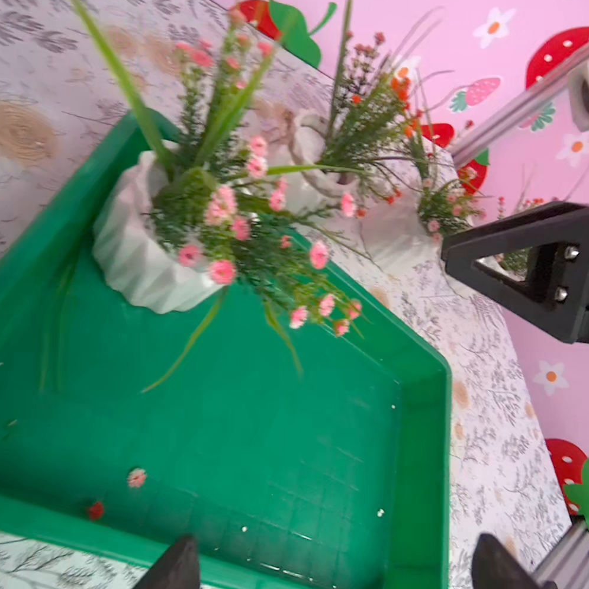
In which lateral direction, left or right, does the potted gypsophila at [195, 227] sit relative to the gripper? Left.
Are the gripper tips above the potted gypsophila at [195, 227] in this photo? No.
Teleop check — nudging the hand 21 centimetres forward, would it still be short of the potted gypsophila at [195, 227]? No.
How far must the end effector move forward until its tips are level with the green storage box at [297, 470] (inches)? Around 7.1 inches.
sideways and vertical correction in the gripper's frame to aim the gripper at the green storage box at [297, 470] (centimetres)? Left 3.6 centimetres, down 16.4 centimetres.
